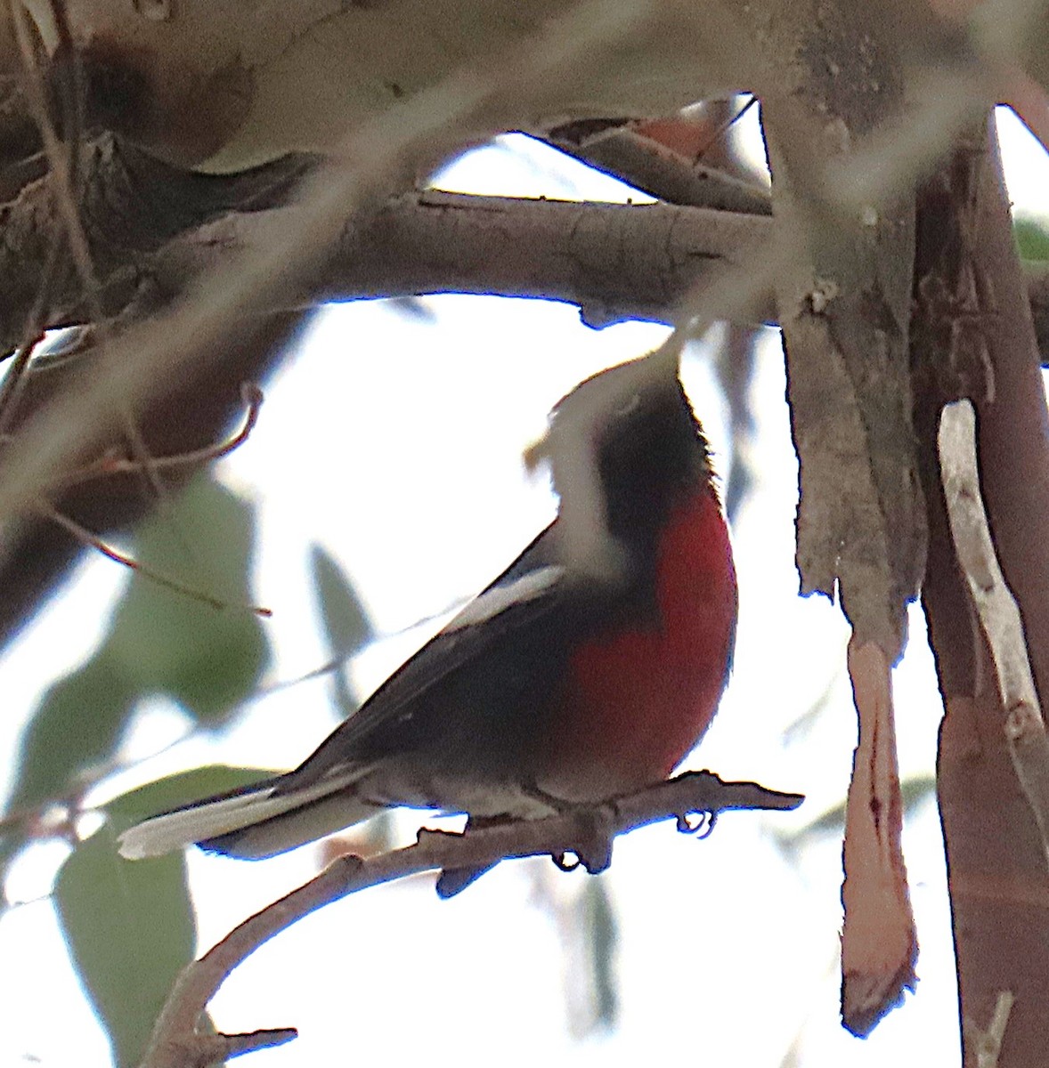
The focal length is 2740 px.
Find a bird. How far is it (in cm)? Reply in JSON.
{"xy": [534, 651], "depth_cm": 50.7}
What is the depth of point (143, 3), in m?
0.312
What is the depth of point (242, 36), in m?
0.314
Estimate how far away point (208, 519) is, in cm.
45.7
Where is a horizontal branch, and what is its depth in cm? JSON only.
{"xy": [502, 254], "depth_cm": 43.2}
